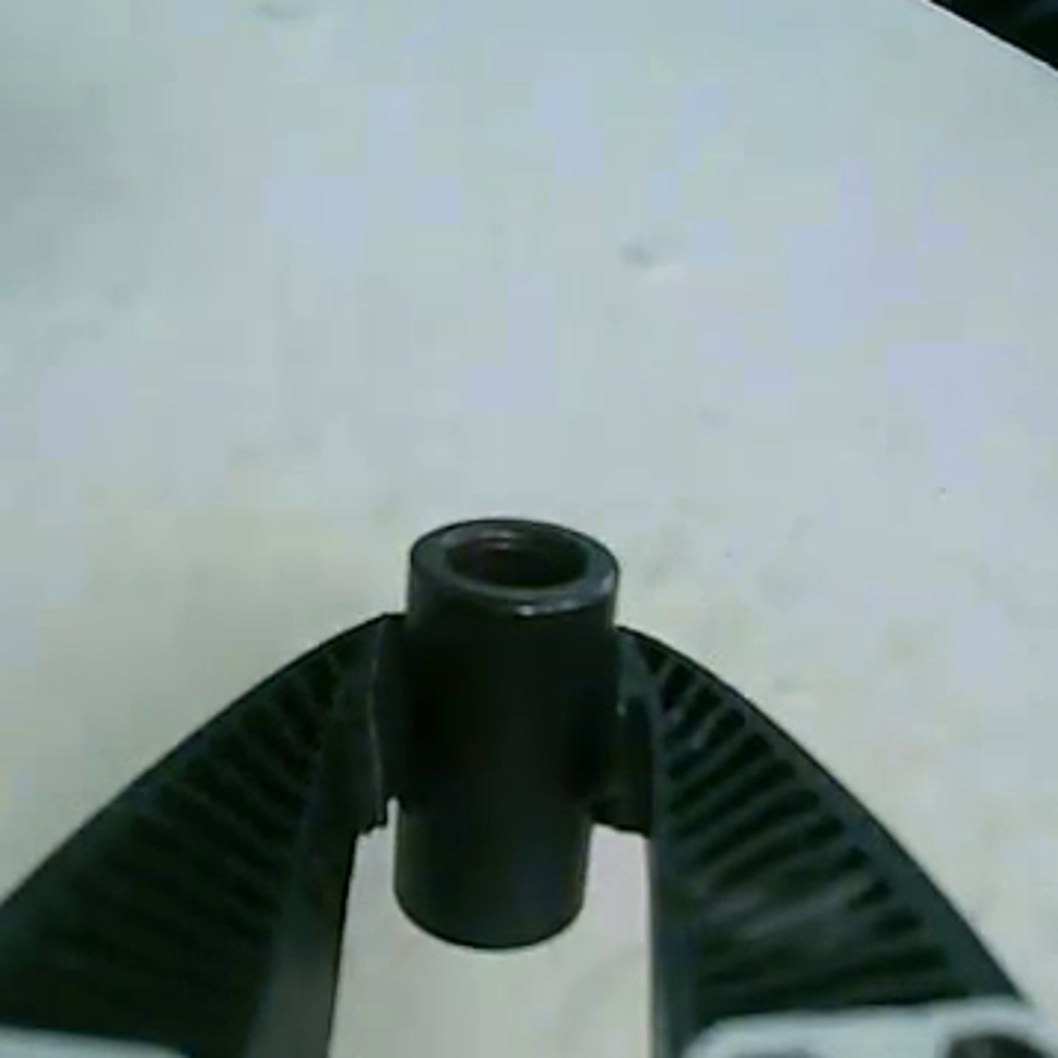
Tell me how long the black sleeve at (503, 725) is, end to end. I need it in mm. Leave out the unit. 43
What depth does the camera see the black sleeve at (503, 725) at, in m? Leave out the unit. 0.125
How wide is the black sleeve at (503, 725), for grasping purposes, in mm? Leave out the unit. 23
